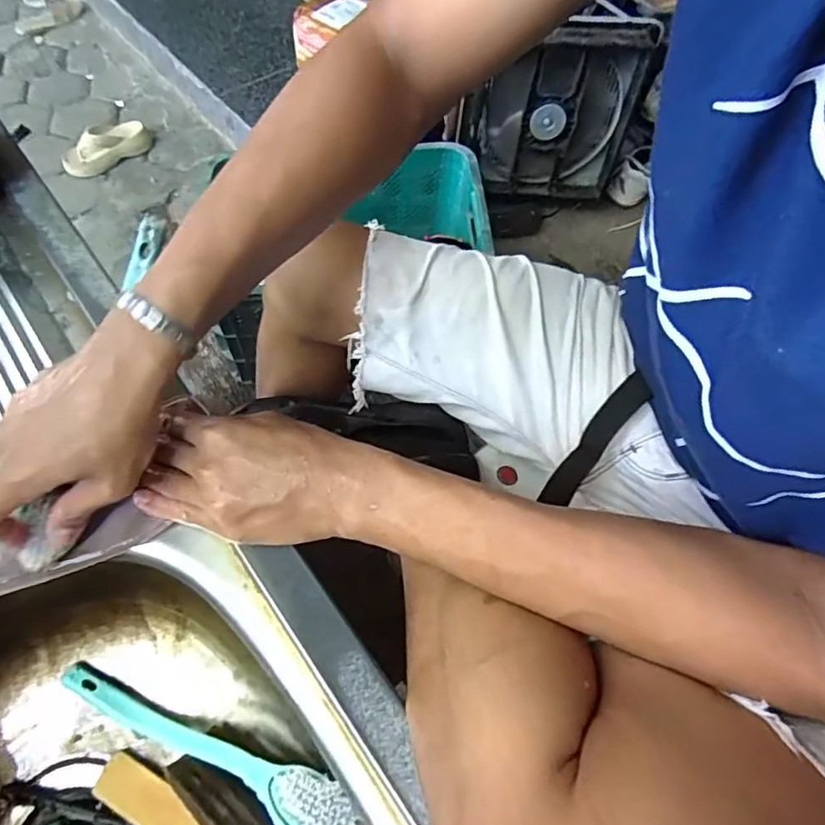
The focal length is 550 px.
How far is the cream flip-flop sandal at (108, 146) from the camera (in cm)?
159.8
